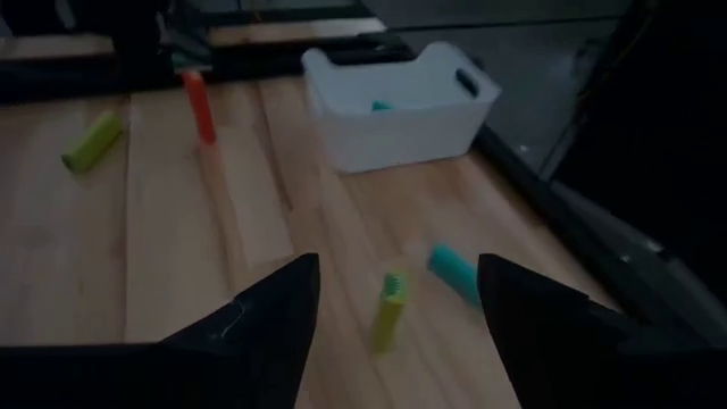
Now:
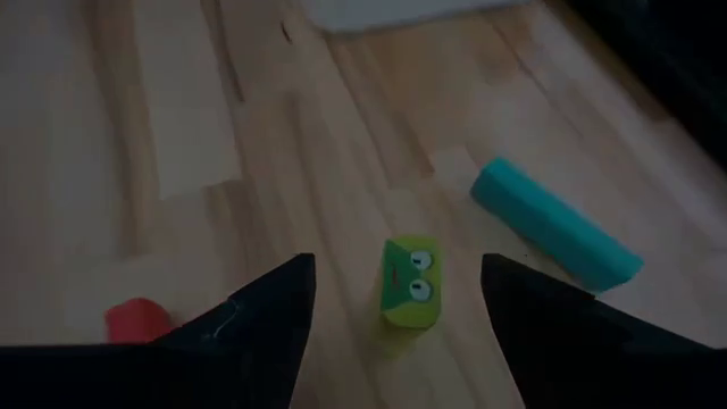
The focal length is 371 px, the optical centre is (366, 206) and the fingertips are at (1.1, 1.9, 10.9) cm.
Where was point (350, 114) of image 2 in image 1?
[355, 219]
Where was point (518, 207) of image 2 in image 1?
[453, 273]
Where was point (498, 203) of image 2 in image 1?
[444, 272]
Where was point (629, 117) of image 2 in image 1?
[519, 225]
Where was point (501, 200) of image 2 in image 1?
[444, 270]
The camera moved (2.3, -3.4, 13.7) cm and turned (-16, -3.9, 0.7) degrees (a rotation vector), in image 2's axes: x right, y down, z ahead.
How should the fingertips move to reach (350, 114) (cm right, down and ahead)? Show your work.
Match in image 1: (355, 219)
Lens distortion: small
Corrected for the turn = (355, 219) rotated by (16, 3.9, -0.7) degrees = (380, 113)
Disparity in x = 380 - 350 = 30 px
Pixels from centre = 380 - 366 = 14 px
Depth = (focal length * move right - pixels from centre * move ahead) / disparity = (371 * 2.3 - 14 * 13.7) / 30 = (853.3 - 191.8) / 30 = 661.5 / 30 = 22.1 cm
Right of the camera = (x - centre x) * depth / focal length = (350 - 366) * 22.1 / 371 = -1.0 cm
Down from the camera = (y - centre y) * depth / focal length = (114 - 206) * 22.1 / 371 = -5.5 cm
Offset = (right, down, depth) - fingertips = (-1.0, -5.5, 22.1) - (1.1, 1.9, 10.9) = (-2.1, -7.4, 11.2) cm
Would the fingertips close on that exact spot? no
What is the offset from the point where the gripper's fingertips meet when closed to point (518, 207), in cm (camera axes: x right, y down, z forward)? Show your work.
Match in image 1: (453, 273)
Lens distortion: small
Corrected for the turn = (453, 273) rotated by (16, 3.9, -0.7) degrees = (479, 168)
Disparity in x = 479 - 518 = -39 px
Pixels from centre = 479 - 366 = 113 px
Depth = (focal length * move right - pixels from centre * move ahead) / disparity = (371 * 2.3 - 113 * 13.7) / (-39) = (853.3 - 1548.1) / (-39) = -694.8 / (-39) = 17.8 cm
Right of the camera = (x - centre x) * depth / focal length = (518 - 366) * 17.8 / 371 = 7.3 cm
Down from the camera = (y - centre y) * depth / focal length = (207 - 206) * 17.8 / 371 = 0.0 cm
Offset = (right, down, depth) - fingertips = (7.3, 0.0, 17.8) - (1.1, 1.9, 10.9) = (6.2, -1.9, 6.9) cm
Would the fingertips close on that exact spot? no
